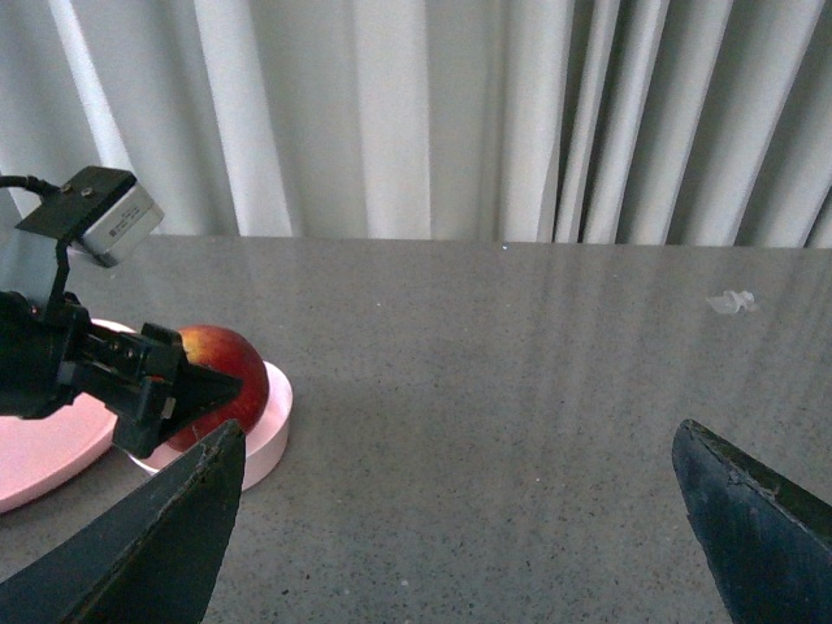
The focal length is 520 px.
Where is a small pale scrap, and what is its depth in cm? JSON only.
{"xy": [731, 303], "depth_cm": 57.8}
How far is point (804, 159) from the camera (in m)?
0.617
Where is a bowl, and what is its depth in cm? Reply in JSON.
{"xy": [269, 436], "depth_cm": 36.6}
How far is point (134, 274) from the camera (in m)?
0.633
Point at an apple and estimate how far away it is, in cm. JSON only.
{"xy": [224, 368], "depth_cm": 34.0}
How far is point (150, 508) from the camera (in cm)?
7.3
